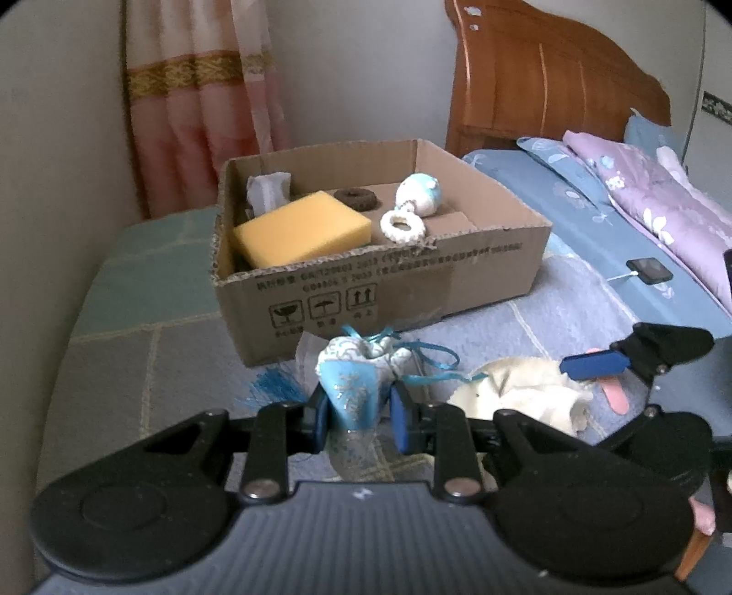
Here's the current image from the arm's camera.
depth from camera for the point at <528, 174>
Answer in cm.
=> Its depth is about 88.2 cm.
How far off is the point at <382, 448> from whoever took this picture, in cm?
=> Its depth is about 18.9 cm.
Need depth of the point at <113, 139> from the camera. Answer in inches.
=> It's roughly 16.0 in from the lens.
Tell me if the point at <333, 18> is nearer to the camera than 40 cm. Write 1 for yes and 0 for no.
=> 0
